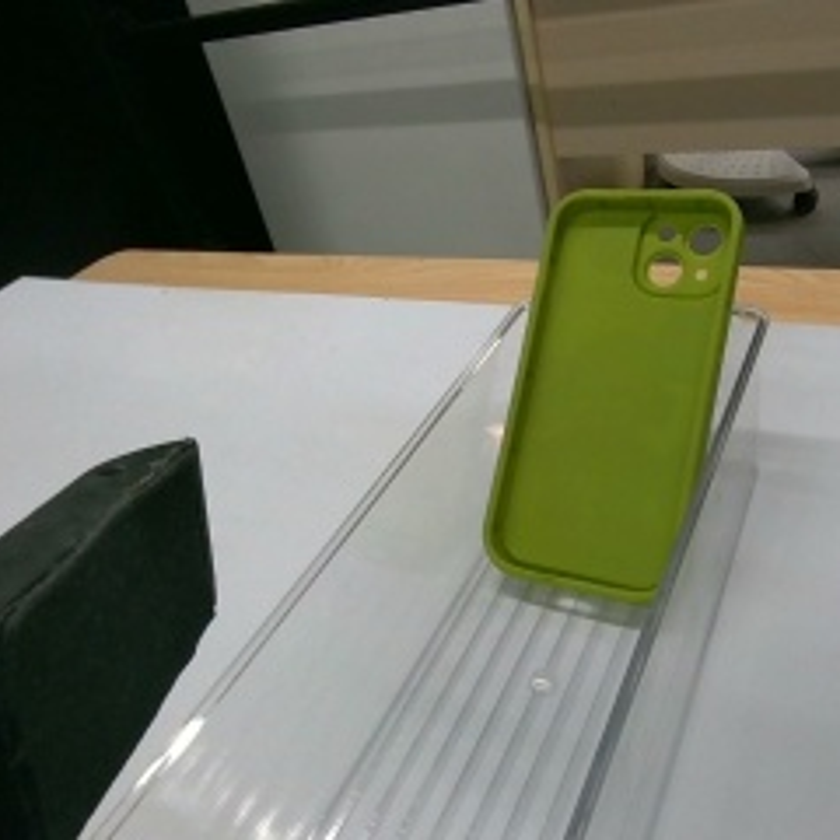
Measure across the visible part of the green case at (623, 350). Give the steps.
True span ≈ 15.3 cm
Edge pixels: (574, 585), (657, 192)
Span in pixels = √((657 - 574)² + (585 - 192)²) = 402 px
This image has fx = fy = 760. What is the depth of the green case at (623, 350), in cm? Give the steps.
Distance from the camera = focal length × true span / span in pixels = 760 × 15.3 / 402 = 28.9 cm
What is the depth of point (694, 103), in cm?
135.8
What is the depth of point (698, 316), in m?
0.281
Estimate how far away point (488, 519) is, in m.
0.289
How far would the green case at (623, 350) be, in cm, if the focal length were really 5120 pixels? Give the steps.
Distance from the camera = focal length × true span / span in pixels = 5120 × 15.3 / 402 = 194.9 cm
